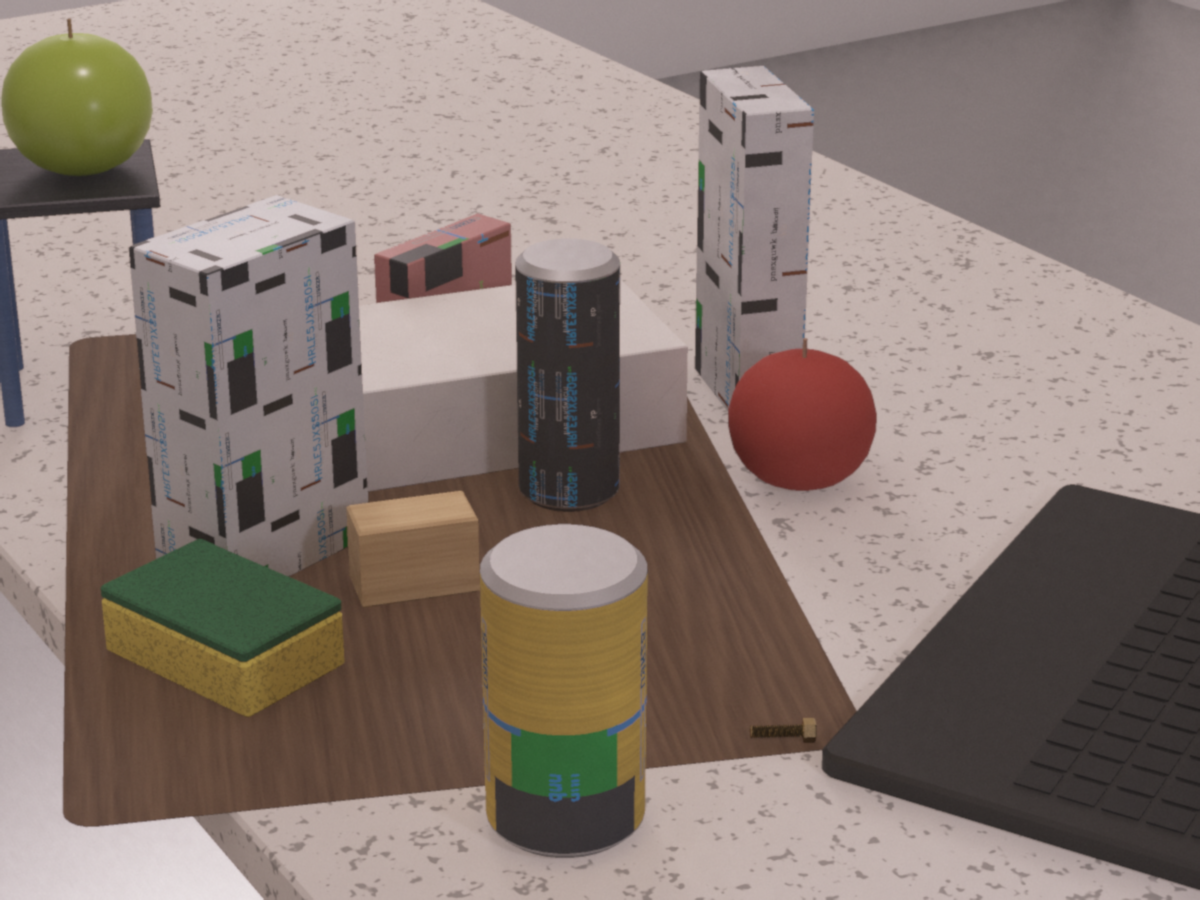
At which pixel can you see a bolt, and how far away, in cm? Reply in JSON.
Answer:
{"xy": [787, 731], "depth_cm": 106.3}

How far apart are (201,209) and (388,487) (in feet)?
1.508

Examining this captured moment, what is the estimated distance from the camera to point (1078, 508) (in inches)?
48.91

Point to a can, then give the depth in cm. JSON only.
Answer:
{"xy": [564, 689], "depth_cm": 94.8}

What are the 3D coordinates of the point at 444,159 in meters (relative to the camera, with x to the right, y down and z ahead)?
(-0.113, -0.211, 1.771)

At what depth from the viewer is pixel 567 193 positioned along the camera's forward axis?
1.705 meters

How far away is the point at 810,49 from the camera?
14.820 feet

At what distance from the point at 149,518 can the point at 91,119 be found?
0.718ft

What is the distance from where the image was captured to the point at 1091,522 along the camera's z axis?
4.030 feet

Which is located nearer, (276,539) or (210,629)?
(210,629)

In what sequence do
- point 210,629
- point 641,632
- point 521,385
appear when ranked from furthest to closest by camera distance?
1. point 521,385
2. point 210,629
3. point 641,632

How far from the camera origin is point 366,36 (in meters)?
2.058

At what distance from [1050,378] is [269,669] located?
0.547m

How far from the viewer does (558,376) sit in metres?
1.227

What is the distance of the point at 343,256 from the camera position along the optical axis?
3.825 ft

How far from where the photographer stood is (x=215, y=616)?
3.594ft

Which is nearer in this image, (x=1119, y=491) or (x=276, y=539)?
(x=276, y=539)

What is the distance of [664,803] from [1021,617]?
0.218 metres

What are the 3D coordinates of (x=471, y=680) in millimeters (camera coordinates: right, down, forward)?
(-59, 105, 1113)
